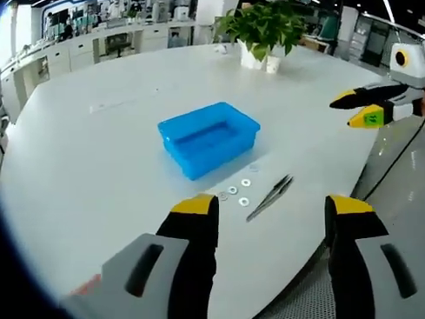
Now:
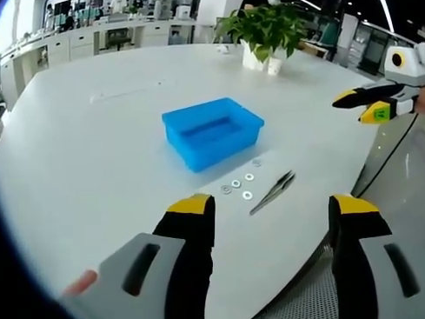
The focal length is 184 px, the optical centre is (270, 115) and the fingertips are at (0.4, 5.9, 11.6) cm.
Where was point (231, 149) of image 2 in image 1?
[228, 154]
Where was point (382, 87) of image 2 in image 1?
[385, 87]
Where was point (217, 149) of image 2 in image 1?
[214, 156]
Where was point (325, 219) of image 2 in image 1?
[322, 221]
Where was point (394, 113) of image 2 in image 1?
[390, 118]
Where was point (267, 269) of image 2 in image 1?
[266, 273]
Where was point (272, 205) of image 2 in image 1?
[269, 210]
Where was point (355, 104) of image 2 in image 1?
[354, 106]
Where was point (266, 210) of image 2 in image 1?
[263, 216]
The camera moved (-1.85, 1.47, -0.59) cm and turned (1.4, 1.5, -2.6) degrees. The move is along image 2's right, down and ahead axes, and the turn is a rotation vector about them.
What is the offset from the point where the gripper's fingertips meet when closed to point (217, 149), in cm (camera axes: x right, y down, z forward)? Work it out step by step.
In image 1: (214, 156)
Lens distortion: too large to triangulate
Depth ≈ 28.9 cm
Right of the camera ≈ -8.7 cm
Down from the camera ≈ 5.7 cm
Offset = (right, down, depth) - fingertips = (-8.7, 5.7, 28.9) - (0.4, 5.9, 11.6) = (-9.1, -0.2, 17.3) cm
Would closing now pinch that exact spot? no
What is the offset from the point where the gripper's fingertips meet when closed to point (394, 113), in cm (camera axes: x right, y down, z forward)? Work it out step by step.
In image 1: (390, 118)
Lens distortion: too large to triangulate
Depth ≈ 22.5 cm
Right of the camera ≈ 17.9 cm
Down from the camera ≈ -0.3 cm
Offset = (right, down, depth) - fingertips = (17.9, -0.3, 22.5) - (0.4, 5.9, 11.6) = (17.5, -6.2, 10.9) cm
Would closing now pinch that exact spot? no
